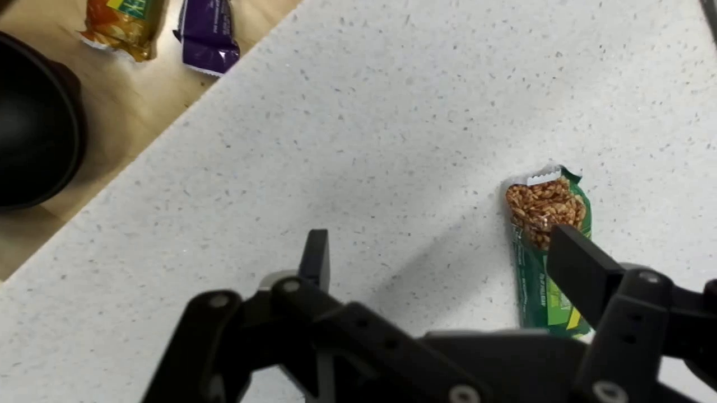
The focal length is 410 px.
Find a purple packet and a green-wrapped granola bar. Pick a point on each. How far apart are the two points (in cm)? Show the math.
Purple packet: at (203, 32), depth ≈ 29.2 cm
Green-wrapped granola bar: at (546, 200), depth ≈ 22.8 cm
Gap across the image ≈ 24.7 cm
Depth gap = 29.2 - 22.8 = 6.4 cm
Distance = √(gap across the image² + depth gap²) = √(24.7² + 6.4²) = 25.5 cm
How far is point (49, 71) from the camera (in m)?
0.256
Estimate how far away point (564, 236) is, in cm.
14.8
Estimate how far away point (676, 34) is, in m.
0.222
